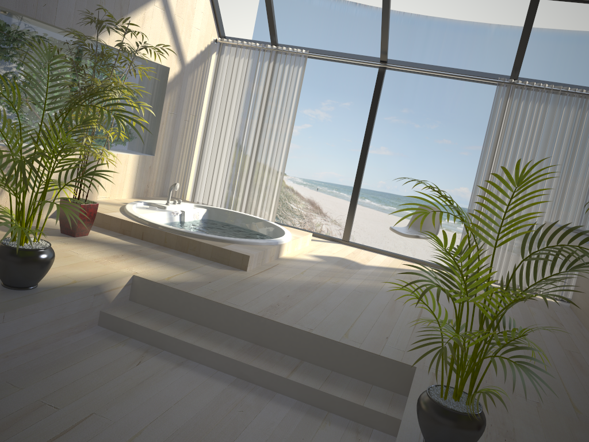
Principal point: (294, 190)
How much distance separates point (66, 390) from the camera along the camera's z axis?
91.4 inches

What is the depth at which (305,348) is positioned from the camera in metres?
2.92

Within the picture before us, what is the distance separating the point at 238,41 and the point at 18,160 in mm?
4169

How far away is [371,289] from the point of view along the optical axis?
415 cm

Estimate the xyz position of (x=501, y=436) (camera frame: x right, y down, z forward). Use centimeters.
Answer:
(88, 105, 217)

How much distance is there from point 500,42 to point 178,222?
42.2ft

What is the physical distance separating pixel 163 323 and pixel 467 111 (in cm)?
1382

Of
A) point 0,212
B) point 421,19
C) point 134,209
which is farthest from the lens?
point 421,19

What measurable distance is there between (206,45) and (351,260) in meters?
3.09

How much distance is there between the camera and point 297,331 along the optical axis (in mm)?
2933

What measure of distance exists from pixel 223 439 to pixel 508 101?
4411 millimetres

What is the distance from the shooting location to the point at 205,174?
6.35 m

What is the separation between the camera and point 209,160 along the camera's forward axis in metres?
6.37

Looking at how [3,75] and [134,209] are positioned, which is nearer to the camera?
[3,75]

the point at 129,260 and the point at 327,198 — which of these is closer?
the point at 129,260

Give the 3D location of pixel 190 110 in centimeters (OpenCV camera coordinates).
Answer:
(-124, -95, 606)

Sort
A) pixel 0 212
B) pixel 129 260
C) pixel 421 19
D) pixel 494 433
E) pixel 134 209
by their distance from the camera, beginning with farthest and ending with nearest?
pixel 421 19, pixel 134 209, pixel 129 260, pixel 0 212, pixel 494 433

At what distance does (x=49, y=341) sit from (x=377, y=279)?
2.73m

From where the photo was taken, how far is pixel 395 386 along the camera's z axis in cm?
276

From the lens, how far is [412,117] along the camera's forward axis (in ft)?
51.1

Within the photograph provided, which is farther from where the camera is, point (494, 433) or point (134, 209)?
point (134, 209)

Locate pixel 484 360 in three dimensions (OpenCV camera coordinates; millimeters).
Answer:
(1133, 1013, 3034)

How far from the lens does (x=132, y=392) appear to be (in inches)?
95.0
